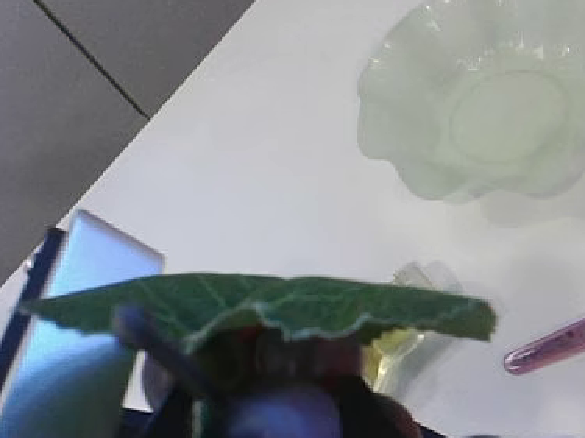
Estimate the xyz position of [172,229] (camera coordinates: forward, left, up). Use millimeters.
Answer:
(741, 117, -11)

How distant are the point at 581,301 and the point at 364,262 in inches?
6.61

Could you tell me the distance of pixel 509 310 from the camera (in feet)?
1.76

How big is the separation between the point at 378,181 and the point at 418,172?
80 mm

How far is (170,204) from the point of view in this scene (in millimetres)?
761

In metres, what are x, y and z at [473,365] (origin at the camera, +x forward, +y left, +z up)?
(0.526, -0.124, -0.100)

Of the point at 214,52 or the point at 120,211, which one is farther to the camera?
the point at 214,52

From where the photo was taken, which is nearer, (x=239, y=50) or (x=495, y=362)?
(x=495, y=362)

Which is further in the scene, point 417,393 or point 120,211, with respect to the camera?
point 120,211

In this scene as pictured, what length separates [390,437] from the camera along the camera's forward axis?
96 mm

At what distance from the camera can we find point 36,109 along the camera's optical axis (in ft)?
3.74

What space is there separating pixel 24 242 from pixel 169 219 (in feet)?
1.86

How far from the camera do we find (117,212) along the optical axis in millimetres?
793

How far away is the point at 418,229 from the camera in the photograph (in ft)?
2.00

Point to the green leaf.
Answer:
[269,307]

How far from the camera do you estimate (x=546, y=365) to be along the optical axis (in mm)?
503

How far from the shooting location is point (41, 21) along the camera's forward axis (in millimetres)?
1092

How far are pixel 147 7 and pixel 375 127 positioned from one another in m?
0.70
